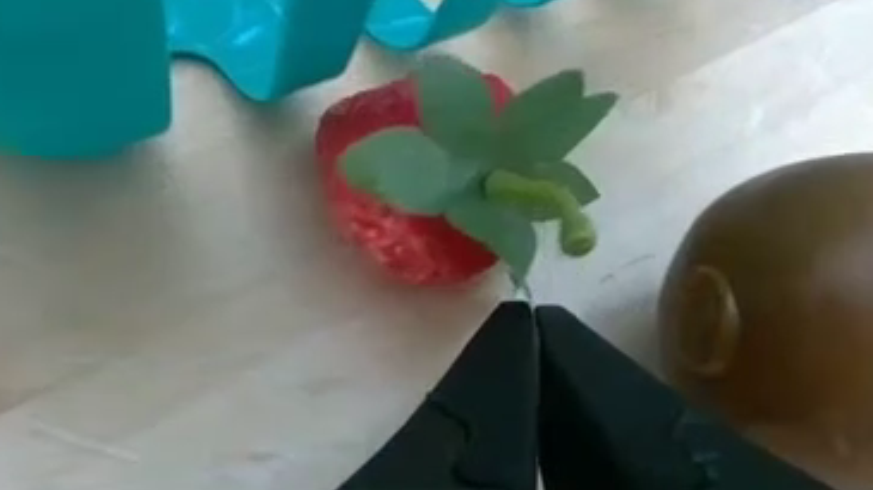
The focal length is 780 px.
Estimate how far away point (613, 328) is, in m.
0.127
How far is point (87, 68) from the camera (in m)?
0.090
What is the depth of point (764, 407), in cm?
9.3
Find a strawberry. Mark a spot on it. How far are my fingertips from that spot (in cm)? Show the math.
Where the fingertips would meet: pixel (539, 345), depth ≈ 11.0 cm
Strawberry: pixel (443, 147), depth ≈ 12.0 cm
Forward = object depth - fingertip depth = 12.0 - 11.0 = 1.0 cm
Right of the fingertips ≈ -1.4 cm
Down from the fingertips ≈ -2.9 cm
Straight-line distance = √(forward² + right² + down²) = √(1.0² + (-1.4)² + (-2.9)²) = 3.4 cm
